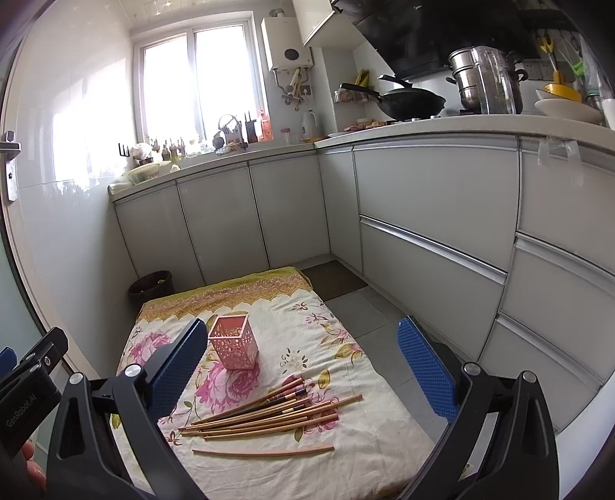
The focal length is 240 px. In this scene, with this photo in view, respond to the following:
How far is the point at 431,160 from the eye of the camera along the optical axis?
572 millimetres

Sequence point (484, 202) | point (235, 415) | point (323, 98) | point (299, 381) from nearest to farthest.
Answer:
point (235, 415) → point (299, 381) → point (484, 202) → point (323, 98)

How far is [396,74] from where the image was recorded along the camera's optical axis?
992 mm

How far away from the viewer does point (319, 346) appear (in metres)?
0.50

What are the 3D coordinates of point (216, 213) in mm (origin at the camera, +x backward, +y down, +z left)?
(-1212, -223, 471)

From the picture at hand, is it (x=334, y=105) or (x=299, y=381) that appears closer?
(x=299, y=381)

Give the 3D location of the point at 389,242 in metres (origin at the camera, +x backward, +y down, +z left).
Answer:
(-0.904, -0.048, -0.343)

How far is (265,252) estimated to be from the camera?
4.549 ft

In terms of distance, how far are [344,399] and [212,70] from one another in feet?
7.33

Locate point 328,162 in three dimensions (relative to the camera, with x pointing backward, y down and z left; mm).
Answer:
(-1210, -497, -134)

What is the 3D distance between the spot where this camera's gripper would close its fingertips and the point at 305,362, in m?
0.38

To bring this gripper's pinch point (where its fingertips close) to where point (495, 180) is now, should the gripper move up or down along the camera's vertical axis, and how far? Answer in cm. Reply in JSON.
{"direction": "up", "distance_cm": 20.9}

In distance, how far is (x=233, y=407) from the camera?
0.37 m

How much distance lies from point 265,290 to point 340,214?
67.9 cm

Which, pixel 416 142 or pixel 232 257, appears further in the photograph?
pixel 232 257

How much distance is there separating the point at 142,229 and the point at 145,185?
243 mm

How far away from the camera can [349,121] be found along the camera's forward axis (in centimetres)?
150.3

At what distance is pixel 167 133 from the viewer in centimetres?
148.8

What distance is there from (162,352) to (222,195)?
4.039 ft

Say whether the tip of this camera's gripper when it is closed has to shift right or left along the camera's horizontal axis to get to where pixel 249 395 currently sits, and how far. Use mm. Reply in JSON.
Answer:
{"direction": "left", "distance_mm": 105}

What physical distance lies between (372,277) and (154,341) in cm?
96.0

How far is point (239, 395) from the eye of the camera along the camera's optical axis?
0.40 meters

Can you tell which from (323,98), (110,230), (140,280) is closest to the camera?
(110,230)

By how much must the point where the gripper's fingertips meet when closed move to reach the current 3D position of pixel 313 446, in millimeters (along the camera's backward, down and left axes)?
(-151, 263, -15)

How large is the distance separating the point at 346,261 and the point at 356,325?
0.45 m

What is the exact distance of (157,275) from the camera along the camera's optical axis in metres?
1.13
